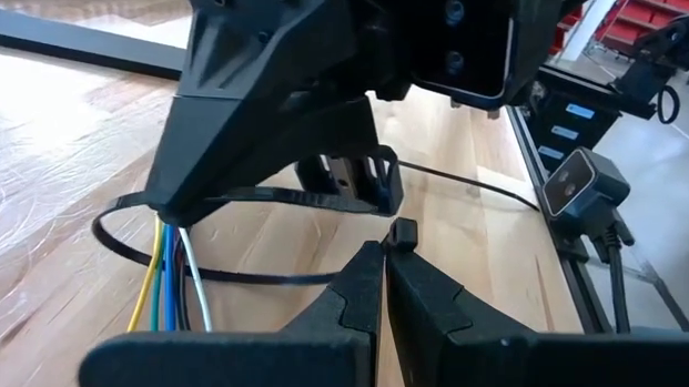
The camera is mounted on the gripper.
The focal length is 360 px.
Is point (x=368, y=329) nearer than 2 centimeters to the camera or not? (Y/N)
N
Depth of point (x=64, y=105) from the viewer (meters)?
0.235 meters, roughly.
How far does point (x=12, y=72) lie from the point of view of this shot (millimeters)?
That's 248 millimeters.
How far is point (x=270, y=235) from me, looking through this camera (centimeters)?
Estimated at 19.4 centimeters.
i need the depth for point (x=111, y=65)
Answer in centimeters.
The camera is 28.8 centimeters from point (x=111, y=65).
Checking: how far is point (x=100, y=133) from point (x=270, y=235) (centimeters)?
approx 13.0 centimeters
